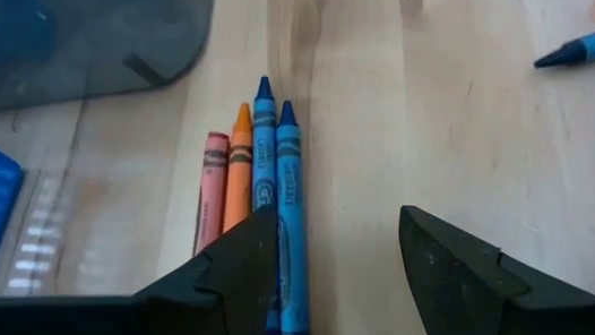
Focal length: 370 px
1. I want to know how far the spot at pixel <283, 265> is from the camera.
11.2cm
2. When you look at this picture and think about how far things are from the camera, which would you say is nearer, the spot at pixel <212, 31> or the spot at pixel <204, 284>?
The spot at pixel <204, 284>
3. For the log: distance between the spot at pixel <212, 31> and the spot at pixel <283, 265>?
10.8cm
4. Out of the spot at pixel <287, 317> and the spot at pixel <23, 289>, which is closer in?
The spot at pixel <287, 317>
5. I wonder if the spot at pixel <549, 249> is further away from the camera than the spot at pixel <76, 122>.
Nope
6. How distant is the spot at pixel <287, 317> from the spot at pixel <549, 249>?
7.6cm
